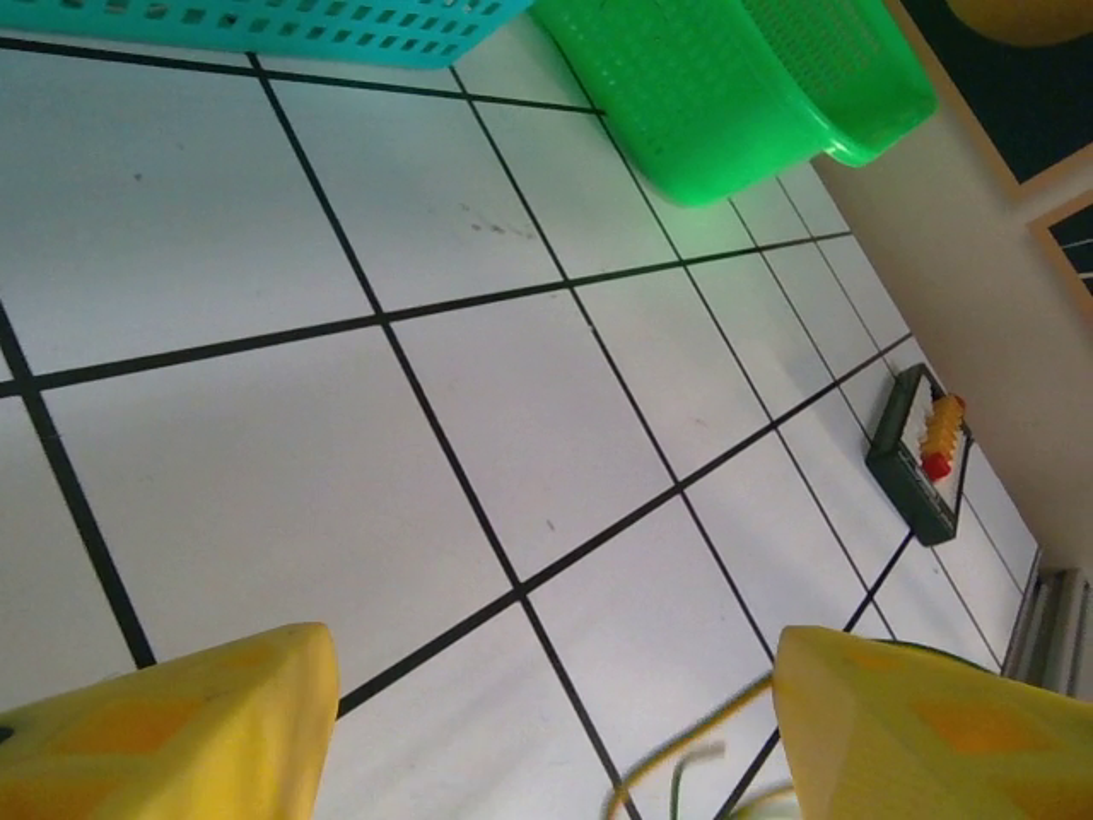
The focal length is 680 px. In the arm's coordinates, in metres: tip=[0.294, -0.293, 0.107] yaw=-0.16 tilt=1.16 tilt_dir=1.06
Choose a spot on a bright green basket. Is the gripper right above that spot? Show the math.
Bright green basket: at (723, 93)
Spot straight below the gripper: (296, 736)
Offset right in the picture ≈ 0.117 m
Offset up in the picture ≈ 0.276 m
Picture right, in the arm's axes = (cos(yaw), sin(yaw)) = (cos(-0.16), sin(-0.16)) = (0.987, -0.159)
Picture up, in the arm's axes = (-sin(yaw), cos(yaw)) = (0.159, 0.987)
Move = offset right · picture right + offset up · picture up = 0.117 · (0.987, -0.159) + 0.276 · (0.159, 0.987) = (0.159, 0.254) m
Target = tip + move = (0.294, -0.293) + (0.159, 0.254) = (0.453, -0.039) m
Length of the move = √(0.159² + 0.254²) = 0.300 m
Lined up (within 0.02 m)? 0.300 ≥ 0.02, so no
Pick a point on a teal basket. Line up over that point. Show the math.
Teal basket: at (393, 33)
Spot straight below the gripper: (296, 736)
Offset right in the picture ≈ -0.024 m (as if seen from straight overhead; perspective puts the point's pixel right of the landing spot)
Offset up in the picture ≈ 0.233 m
Picture right, in the arm's axes = (cos(yaw), sin(yaw)) = (cos(-0.16), sin(-0.16)) = (0.987, -0.159)
Picture up, in the arm's axes = (-sin(yaw), cos(yaw)) = (0.159, 0.987)
Move = offset right · picture right + offset up · picture up = -0.024 · (0.987, -0.159) + 0.233 · (0.159, 0.987) = (0.013, 0.234) m
Target = tip + move = (0.294, -0.293) + (0.013, 0.234) = (0.307, -0.059) m
Length of the move = √(0.013² + 0.234²) = 0.234 m
Lined up before the move (within 0.02 m)? 0.234 ≥ 0.02, so no
